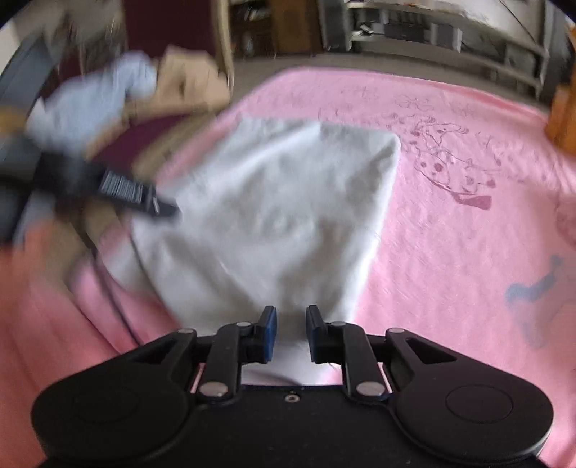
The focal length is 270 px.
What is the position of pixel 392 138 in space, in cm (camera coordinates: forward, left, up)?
(29.2, -12.1, 13.6)

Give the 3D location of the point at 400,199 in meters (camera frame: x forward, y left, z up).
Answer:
(0.231, -0.098, 0.047)

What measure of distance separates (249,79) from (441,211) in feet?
6.178

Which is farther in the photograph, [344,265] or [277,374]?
[344,265]

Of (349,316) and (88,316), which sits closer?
(349,316)

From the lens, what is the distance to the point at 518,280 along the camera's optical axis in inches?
6.42

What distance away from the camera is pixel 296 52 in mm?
1784

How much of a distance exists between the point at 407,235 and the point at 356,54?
2259mm

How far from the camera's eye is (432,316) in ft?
0.536

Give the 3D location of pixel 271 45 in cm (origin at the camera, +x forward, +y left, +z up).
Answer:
(180.4, 19.1, 175.4)

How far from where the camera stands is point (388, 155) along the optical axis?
10.69 inches

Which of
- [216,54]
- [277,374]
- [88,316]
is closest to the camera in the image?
[277,374]

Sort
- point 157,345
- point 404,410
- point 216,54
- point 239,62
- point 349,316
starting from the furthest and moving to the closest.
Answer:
point 239,62, point 216,54, point 349,316, point 157,345, point 404,410

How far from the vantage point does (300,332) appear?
15.6 centimetres

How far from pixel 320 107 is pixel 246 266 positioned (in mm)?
294

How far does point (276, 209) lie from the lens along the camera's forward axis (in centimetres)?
23.6

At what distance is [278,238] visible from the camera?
216 mm

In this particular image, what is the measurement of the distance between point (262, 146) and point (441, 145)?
0.726ft

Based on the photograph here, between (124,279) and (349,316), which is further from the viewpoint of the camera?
(124,279)

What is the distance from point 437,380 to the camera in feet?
0.180

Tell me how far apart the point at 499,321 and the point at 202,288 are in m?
0.228

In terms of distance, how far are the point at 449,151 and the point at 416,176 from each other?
8.5 cm

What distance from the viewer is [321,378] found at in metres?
0.144
